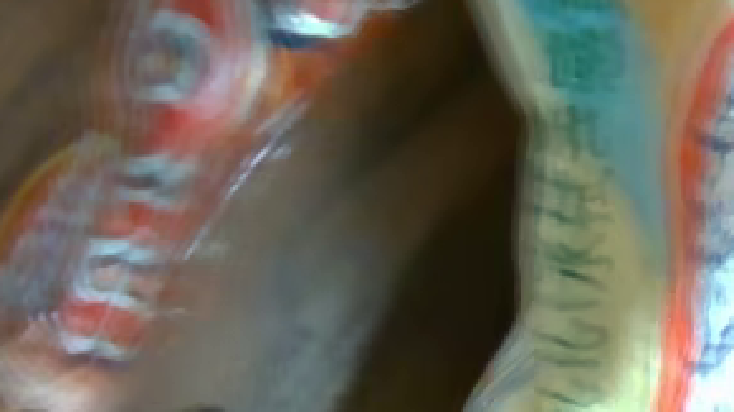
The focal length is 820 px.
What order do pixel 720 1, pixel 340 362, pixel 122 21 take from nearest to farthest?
pixel 720 1 → pixel 122 21 → pixel 340 362

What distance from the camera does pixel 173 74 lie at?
15.1cm

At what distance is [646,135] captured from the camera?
83 millimetres

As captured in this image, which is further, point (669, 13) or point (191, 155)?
point (191, 155)

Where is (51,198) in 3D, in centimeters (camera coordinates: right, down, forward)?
(-5.5, -0.2, 16.2)

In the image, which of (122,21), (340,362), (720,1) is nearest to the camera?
(720,1)

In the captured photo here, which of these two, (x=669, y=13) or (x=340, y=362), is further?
(x=340, y=362)

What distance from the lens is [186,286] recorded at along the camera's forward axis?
16.7 centimetres

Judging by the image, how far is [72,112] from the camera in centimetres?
15.6

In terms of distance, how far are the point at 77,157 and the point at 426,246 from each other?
0.213 feet

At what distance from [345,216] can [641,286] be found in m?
0.08

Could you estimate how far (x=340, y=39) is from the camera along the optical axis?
14.7cm

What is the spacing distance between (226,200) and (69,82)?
0.110ft

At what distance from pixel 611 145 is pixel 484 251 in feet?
0.27

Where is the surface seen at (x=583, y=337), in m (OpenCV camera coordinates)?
(0.024, 0.015, 0.090)

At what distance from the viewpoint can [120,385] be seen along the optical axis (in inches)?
6.89

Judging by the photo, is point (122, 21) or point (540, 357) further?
point (122, 21)

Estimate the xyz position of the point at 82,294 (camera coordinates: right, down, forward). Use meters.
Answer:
(-0.052, 0.016, 0.168)

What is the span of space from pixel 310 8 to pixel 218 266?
0.176 feet

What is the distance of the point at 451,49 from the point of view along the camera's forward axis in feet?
0.49

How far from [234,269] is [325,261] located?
0.02 meters

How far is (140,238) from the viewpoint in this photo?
0.538 ft

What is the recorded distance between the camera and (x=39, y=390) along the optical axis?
175 millimetres
